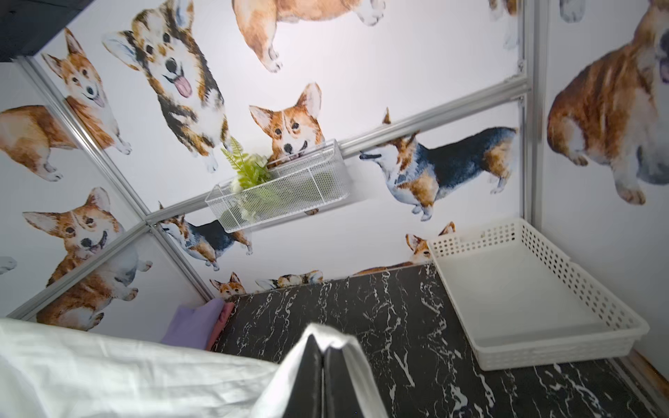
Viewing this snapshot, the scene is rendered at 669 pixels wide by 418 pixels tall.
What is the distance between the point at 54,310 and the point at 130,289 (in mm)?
176

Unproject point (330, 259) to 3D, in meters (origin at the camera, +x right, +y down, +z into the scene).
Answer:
(0.022, 0.160, 0.841)

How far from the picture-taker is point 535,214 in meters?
0.611

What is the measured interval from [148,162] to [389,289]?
0.861 metres

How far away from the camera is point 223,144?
69.2 cm

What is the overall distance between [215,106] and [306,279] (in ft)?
2.043

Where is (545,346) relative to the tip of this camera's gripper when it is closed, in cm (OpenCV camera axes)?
(38.0, 16.5, 30.5)

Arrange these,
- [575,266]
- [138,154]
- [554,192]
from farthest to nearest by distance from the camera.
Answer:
1. [138,154]
2. [554,192]
3. [575,266]

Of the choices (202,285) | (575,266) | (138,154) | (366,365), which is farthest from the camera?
(202,285)

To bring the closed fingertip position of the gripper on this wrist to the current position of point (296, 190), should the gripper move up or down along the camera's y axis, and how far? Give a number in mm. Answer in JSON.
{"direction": "up", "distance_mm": 102}

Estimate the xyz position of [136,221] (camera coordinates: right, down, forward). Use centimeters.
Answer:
(-67.1, 3.0, 83.7)

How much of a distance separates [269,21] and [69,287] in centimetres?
83.8

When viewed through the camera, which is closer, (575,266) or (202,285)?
(575,266)

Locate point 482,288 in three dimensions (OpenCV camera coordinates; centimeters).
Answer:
(40.7, 18.4, 60.2)

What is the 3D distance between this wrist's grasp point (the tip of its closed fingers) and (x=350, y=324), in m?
0.632

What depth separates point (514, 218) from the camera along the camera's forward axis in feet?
2.129

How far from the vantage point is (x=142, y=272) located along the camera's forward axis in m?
0.821

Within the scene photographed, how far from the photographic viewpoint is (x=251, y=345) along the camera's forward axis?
2.444ft

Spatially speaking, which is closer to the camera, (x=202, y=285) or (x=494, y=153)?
(x=494, y=153)

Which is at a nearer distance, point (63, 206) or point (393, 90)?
point (393, 90)

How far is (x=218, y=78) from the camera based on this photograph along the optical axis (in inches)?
23.94

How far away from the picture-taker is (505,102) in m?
0.532

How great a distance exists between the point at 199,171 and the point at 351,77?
1.745 feet

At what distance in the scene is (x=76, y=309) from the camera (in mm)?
651

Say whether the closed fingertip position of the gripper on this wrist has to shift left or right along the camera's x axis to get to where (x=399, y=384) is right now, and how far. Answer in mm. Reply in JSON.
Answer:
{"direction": "right", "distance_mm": 162}

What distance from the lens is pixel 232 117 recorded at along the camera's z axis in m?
0.651

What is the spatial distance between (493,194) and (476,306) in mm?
282
